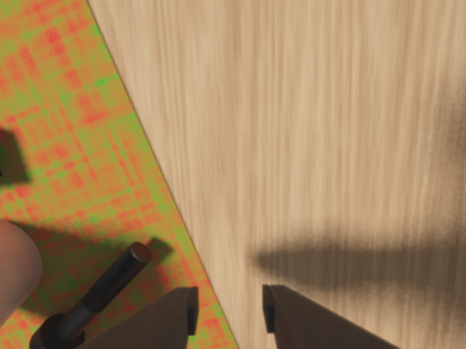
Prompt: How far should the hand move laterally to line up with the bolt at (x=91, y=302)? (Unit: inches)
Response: left 2.5 in

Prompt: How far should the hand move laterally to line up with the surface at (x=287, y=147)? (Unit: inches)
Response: right 1.0 in

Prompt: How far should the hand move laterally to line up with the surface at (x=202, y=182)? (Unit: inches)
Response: left 0.5 in

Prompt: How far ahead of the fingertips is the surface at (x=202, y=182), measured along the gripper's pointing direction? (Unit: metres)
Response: around 0.036 m

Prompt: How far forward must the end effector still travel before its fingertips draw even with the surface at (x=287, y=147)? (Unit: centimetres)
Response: around 3.1 cm

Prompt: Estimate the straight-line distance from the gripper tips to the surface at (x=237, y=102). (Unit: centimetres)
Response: around 7.9 cm

